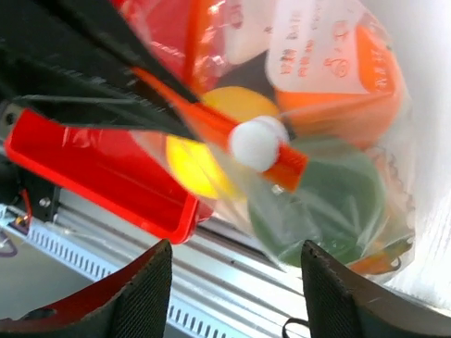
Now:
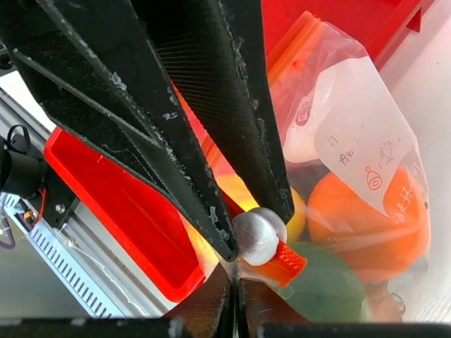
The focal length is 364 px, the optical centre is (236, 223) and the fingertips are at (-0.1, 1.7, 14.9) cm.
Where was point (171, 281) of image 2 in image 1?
[167, 226]
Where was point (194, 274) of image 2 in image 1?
[185, 211]
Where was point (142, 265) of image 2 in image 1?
[134, 222]
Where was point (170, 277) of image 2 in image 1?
[166, 223]
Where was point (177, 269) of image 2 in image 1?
[170, 214]
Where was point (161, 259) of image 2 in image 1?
[153, 211]
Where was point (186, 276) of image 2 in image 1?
[179, 216]
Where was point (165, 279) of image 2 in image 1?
[161, 227]
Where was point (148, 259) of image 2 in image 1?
[140, 215]
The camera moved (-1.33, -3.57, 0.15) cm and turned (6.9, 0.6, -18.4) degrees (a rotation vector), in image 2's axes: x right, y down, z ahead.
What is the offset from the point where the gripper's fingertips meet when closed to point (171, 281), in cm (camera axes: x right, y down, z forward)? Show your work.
In image 1: (167, 226)
Lens distortion: small
Without the rotation = (167, 226) rotated by (-6.9, -0.6, 18.4) degrees = (158, 247)
Parallax in y = 247 - 281 = -34 px
Pixels from centre = 247 - 223 = 24 px
Depth = (focal length * move down - pixels from centre * move ahead) / parallax = (364 * (-3.57) - 24 * 0.15) / (-34) = (-1299.48 - 3.6) / (-34) = -1303.08 / (-34) = 38.3 cm
Right of the camera = (x - centre x) * depth / focal length = (171 - 236) * 38.3 / 364 = -6.8 cm
Down from the camera = (y - centre y) * depth / focal length = (281 - 223) * 38.3 / 364 = 6.1 cm
Offset = (right, down, depth) - fingertips = (-6.8, 6.1, 38.3) - (-0.1, 1.7, 14.9) = (-6.7, 4.4, 23.4) cm
If I closed now, would that point be between the fingertips? no
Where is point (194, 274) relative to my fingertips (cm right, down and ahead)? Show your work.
In image 1: (185, 211)
Lens distortion: small
Without the rotation = (185, 211) rotated by (-6.9, -0.6, 18.4) degrees = (181, 238)
Parallax in y = 238 - 274 = -36 px
Pixels from centre = 238 - 223 = 15 px
Depth = (focal length * move down - pixels from centre * move ahead) / parallax = (364 * (-3.57) - 15 * 0.15) / (-36) = (-1299.48 - 2.25) / (-36) = -1301.73 / (-36) = 36.2 cm
Right of the camera = (x - centre x) * depth / focal length = (194 - 236) * 36.2 / 364 = -4.2 cm
Down from the camera = (y - centre y) * depth / focal length = (274 - 223) * 36.2 / 364 = 5.1 cm
Offset = (right, down, depth) - fingertips = (-4.2, 5.1, 36.2) - (-0.1, 1.7, 14.9) = (-4.1, 3.4, 21.3) cm
If I closed now, would that point be between the fingertips? no
